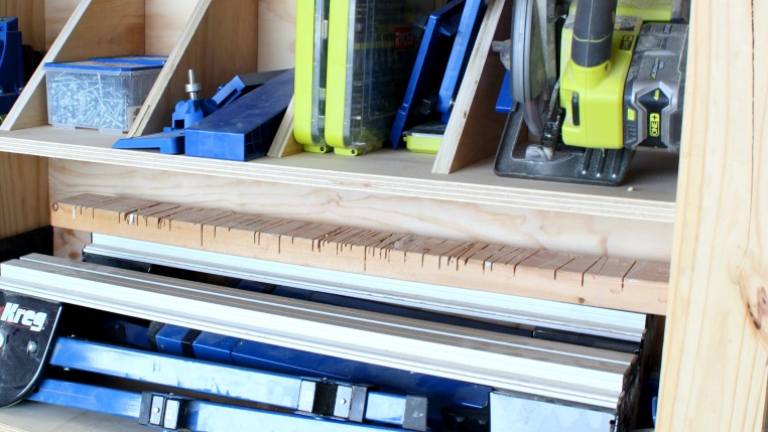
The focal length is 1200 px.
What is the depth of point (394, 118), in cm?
142.4
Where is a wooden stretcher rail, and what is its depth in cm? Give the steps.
Location: (376, 252)
Opposite edges: (51, 208), (666, 290)
Size in pixels = sqrt((666 - 51)**2 + (290 - 208)**2) = 620 px
True size ~ 76.3 cm
Distance from the camera = focal length * true size / size in pixels = 1200 * 76.3 / 620 = 147.7 cm
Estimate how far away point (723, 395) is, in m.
1.059
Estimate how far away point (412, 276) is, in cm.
145.0
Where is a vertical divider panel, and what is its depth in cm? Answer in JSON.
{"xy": [485, 63], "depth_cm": 128.8}
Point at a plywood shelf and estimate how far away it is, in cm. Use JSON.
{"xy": [322, 171], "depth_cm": 127.0}
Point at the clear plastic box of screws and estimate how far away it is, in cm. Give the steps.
Location: (100, 92)
Opposite edges: (47, 104), (159, 74)
Size in pixels = sqrt((159 - 47)**2 + (104 - 74)**2) = 116 px
True size ~ 14.6 cm
Distance from the camera = focal length * true size / size in pixels = 1200 * 14.6 / 116 = 151.0 cm
